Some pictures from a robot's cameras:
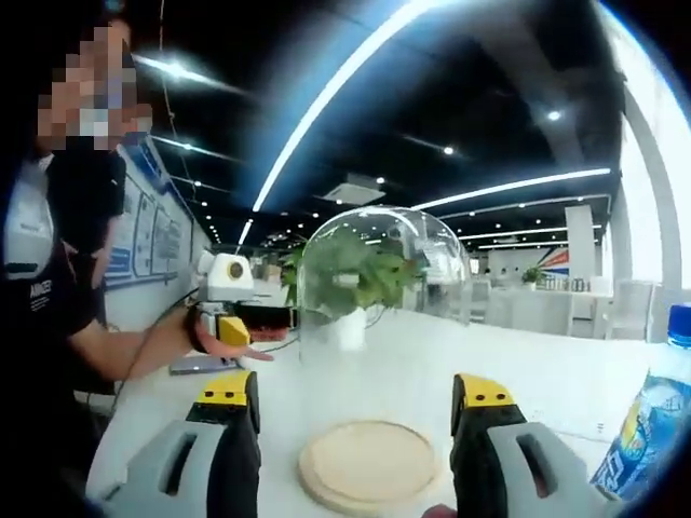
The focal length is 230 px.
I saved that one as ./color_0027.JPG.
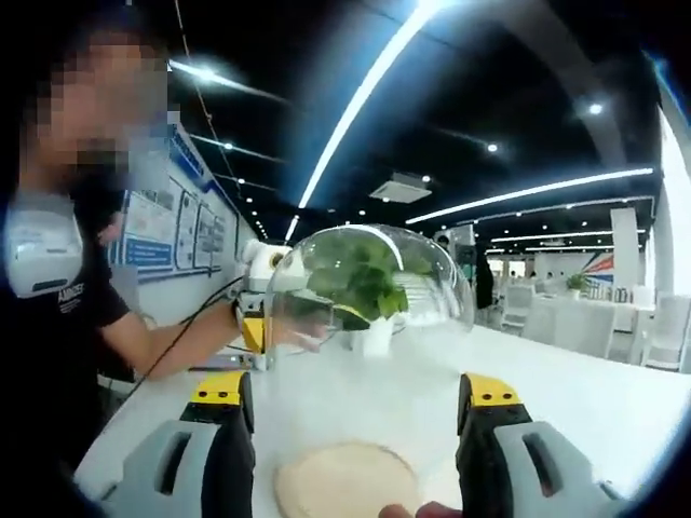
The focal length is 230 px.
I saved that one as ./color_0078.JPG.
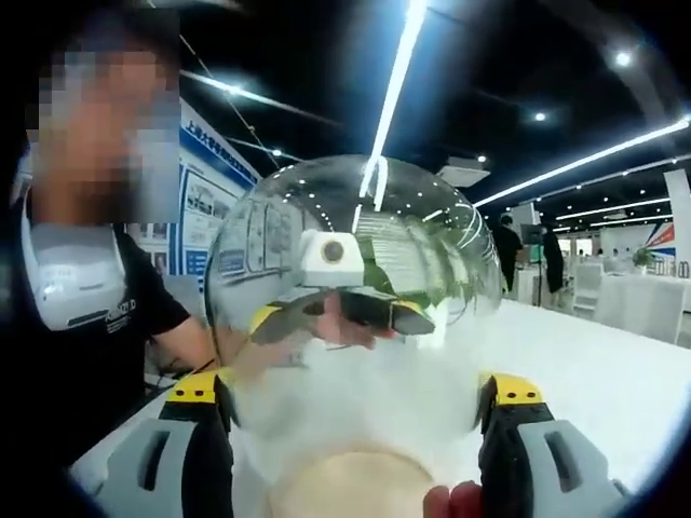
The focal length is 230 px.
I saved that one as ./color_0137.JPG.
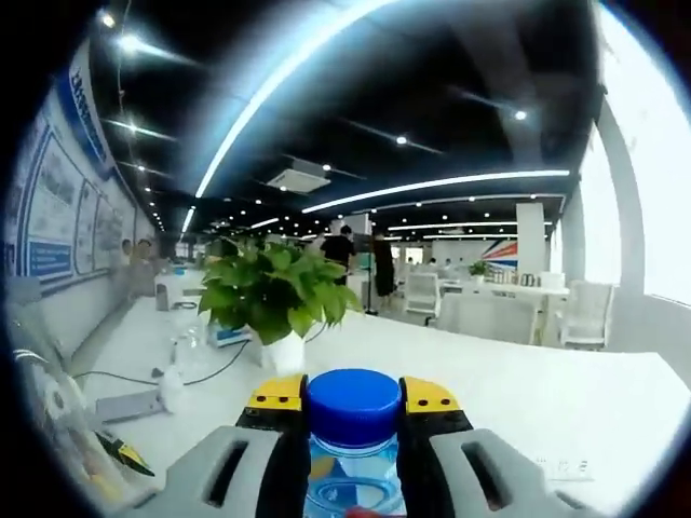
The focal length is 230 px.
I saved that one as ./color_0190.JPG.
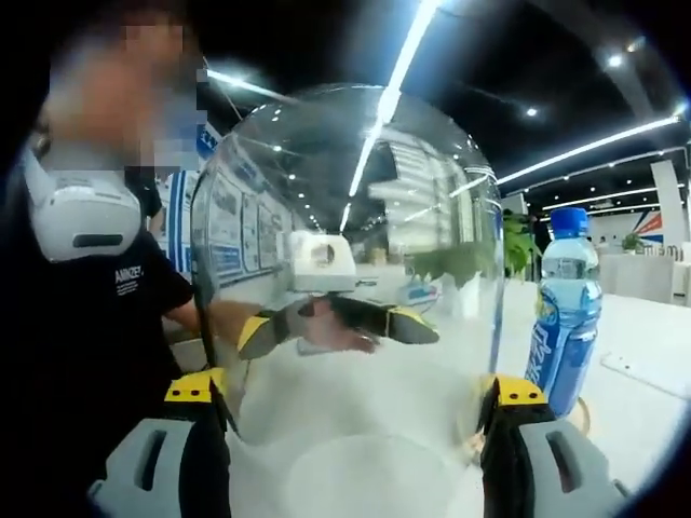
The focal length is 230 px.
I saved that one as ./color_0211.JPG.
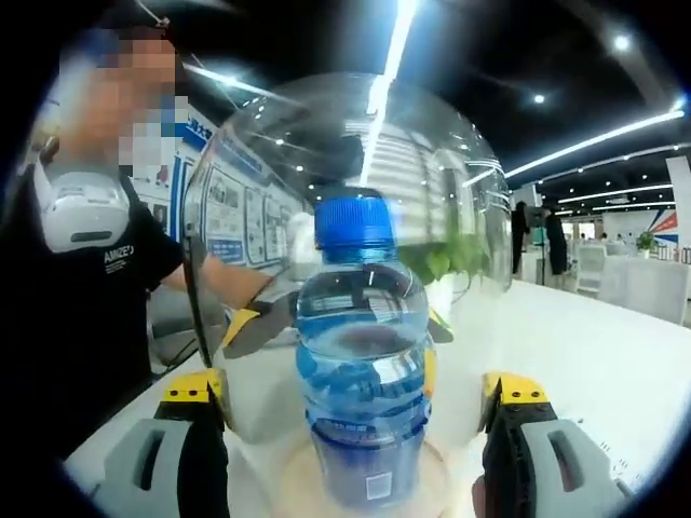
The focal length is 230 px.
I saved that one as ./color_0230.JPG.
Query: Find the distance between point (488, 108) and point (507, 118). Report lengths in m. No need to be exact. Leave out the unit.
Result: 0.4
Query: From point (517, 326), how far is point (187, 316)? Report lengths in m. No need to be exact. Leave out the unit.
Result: 2.0
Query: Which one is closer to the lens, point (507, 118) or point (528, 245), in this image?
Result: point (507, 118)
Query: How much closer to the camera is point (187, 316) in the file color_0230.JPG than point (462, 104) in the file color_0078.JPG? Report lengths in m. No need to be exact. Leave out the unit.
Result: 0.5
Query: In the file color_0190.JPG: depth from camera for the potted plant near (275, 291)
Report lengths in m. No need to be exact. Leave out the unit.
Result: 0.4
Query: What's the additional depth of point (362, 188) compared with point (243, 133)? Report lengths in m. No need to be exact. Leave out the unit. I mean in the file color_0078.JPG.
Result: 1.8
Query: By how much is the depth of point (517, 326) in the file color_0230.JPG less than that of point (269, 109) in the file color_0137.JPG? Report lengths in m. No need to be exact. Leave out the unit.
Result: 1.9
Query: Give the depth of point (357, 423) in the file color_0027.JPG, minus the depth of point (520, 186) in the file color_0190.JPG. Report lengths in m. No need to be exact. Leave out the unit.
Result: -3.0
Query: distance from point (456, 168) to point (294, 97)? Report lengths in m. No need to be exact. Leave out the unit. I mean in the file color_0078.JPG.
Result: 2.7
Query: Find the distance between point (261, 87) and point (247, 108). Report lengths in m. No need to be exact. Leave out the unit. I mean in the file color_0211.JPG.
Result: 0.4
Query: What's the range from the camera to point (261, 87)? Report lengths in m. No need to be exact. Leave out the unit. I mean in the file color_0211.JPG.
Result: 1.9
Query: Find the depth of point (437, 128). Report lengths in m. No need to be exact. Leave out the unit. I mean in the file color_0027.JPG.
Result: 2.4
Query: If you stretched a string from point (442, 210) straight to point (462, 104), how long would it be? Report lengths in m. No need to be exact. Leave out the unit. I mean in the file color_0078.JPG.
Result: 2.9
